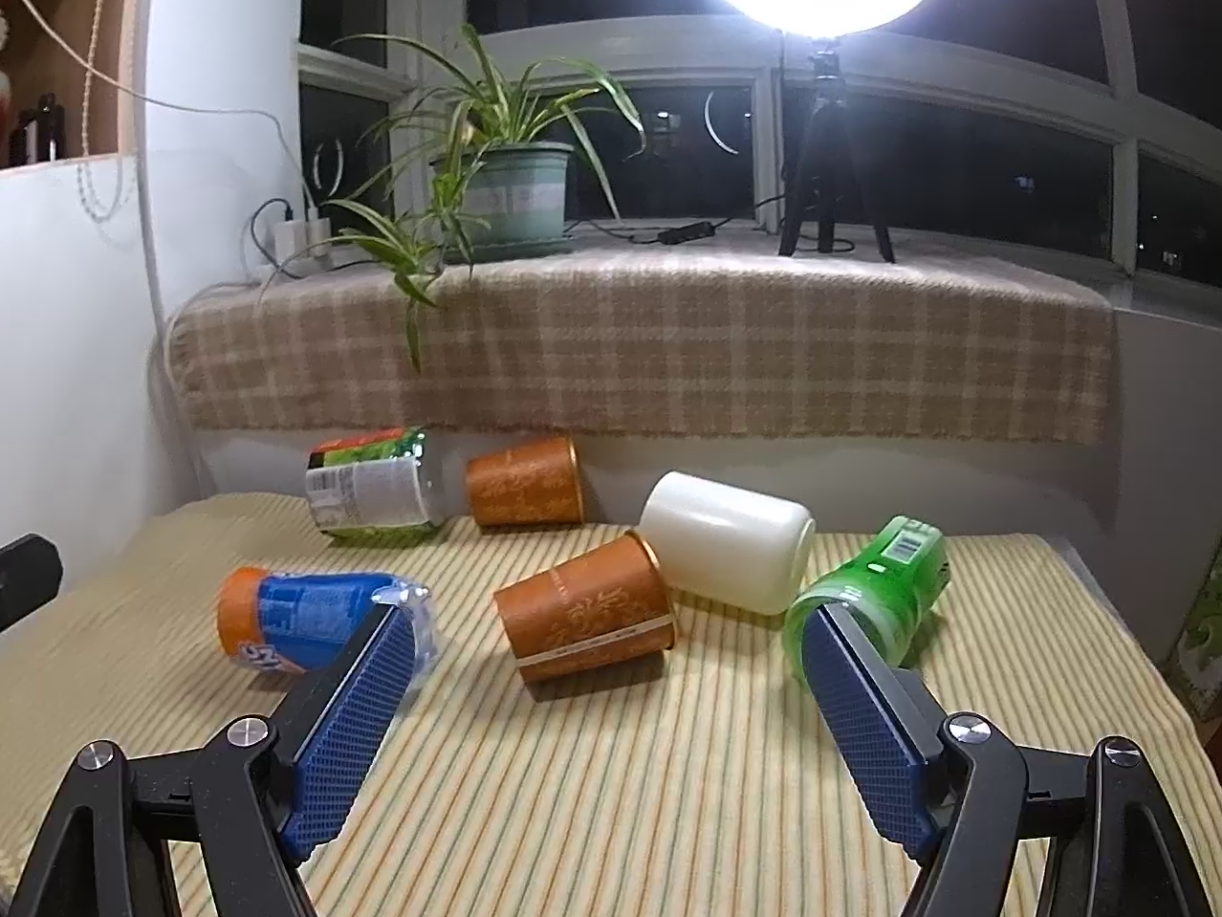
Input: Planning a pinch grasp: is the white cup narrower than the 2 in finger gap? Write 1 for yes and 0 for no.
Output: 0
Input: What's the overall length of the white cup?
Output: About 4.0 in
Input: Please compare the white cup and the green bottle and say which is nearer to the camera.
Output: The green bottle
